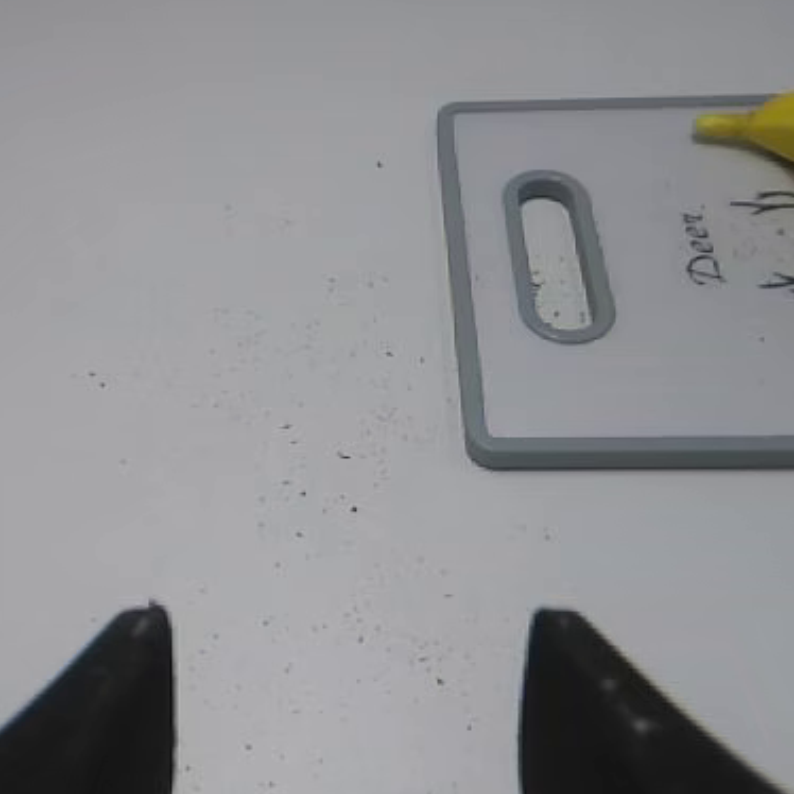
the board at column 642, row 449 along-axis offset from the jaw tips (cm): 27
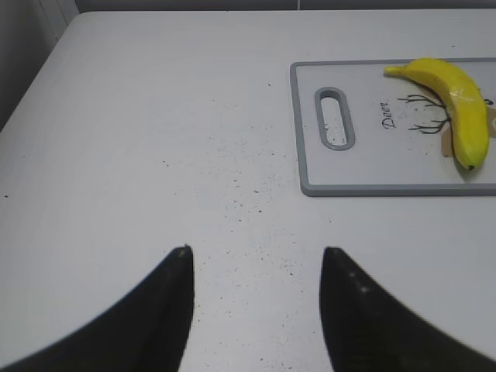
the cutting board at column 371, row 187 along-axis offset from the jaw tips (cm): 27
